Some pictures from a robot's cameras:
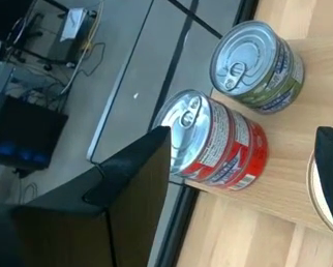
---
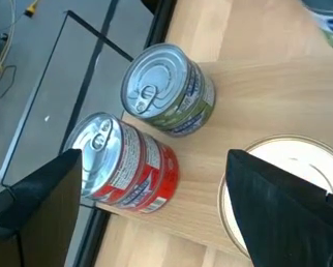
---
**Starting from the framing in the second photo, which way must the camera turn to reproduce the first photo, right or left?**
left

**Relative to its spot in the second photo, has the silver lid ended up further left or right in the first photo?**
right

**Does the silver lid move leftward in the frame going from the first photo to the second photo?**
yes

